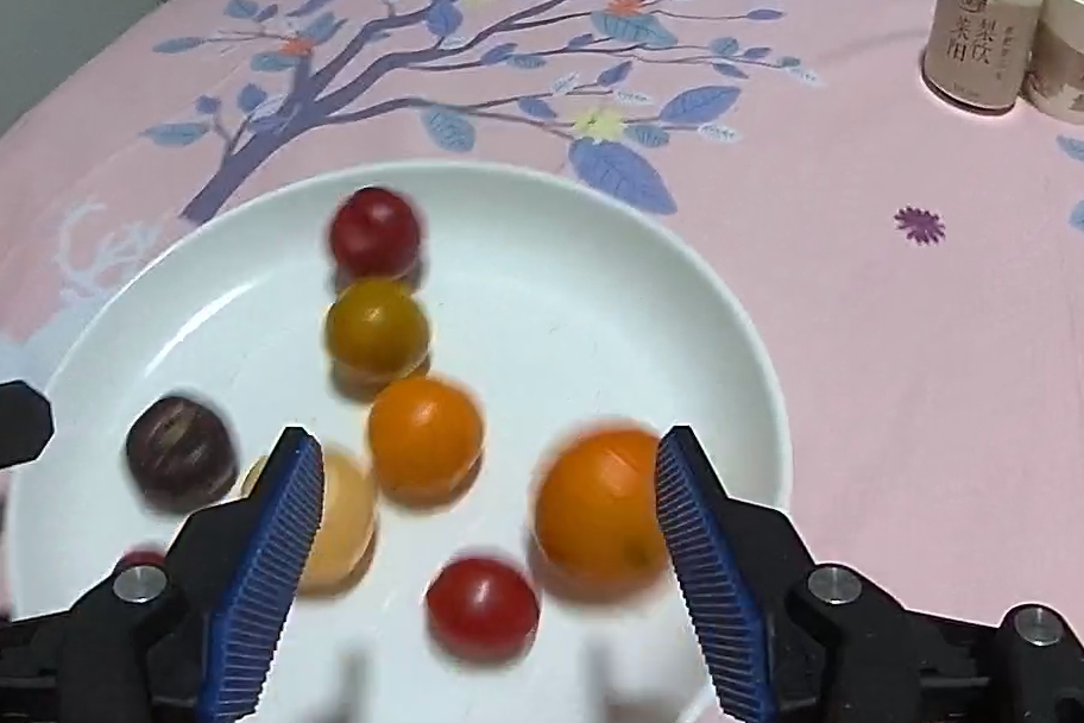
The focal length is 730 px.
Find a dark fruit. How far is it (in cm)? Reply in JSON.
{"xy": [180, 453], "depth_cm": 22.3}
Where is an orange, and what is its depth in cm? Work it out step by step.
Location: (424, 426)
Edge pixels: (425, 375), (425, 503)
Span in the image = 503 - 375 = 128 px
True span: about 3.9 cm
Distance = focal length * true span / span in the image = 730 * 3.9 / 128 = 22.2 cm
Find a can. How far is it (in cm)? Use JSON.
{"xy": [972, 61], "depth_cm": 34.3}
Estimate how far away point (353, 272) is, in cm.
27.1
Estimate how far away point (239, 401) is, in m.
0.262
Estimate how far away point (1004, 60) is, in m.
0.333
